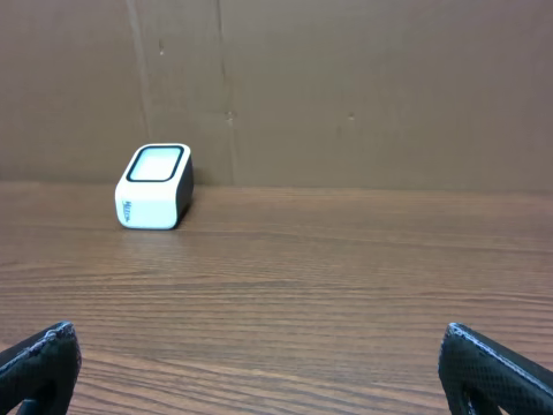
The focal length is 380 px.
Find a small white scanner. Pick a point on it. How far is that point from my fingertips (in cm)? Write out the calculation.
Where the fingertips would meet: at (256, 343), depth ≈ 9.5 cm
Small white scanner: at (153, 190), depth ≈ 51.0 cm
Ahead = object depth - fingertip depth = 51.0 - 9.5 = 41.5 cm
Right of the fingertips ≈ -14.0 cm
Down from the fingertips ≈ -5.5 cm
Distance = √(ahead² + right² + down²) = √(41.5² + (-14.0)² + (-5.5)²) = 44.1 cm
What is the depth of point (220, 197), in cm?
61.4
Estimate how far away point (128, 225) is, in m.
0.531
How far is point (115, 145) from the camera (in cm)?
68.0
